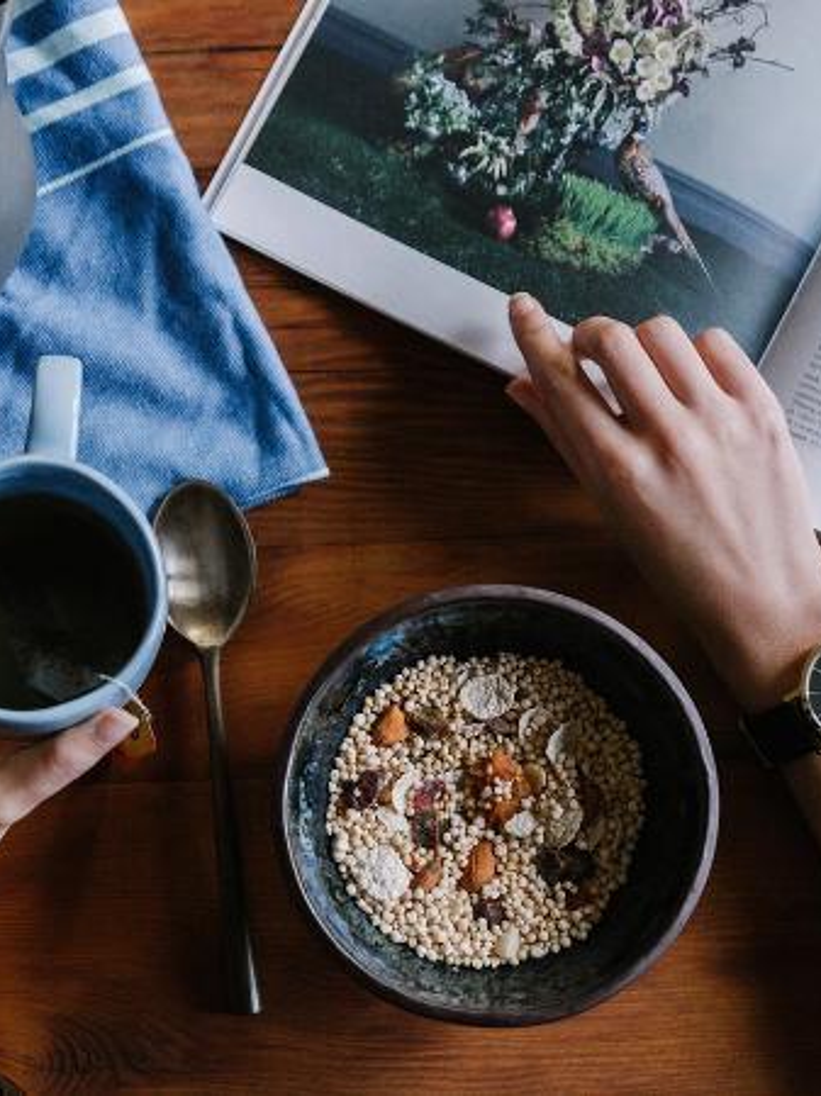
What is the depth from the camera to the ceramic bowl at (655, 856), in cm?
66.3
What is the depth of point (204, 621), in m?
0.71
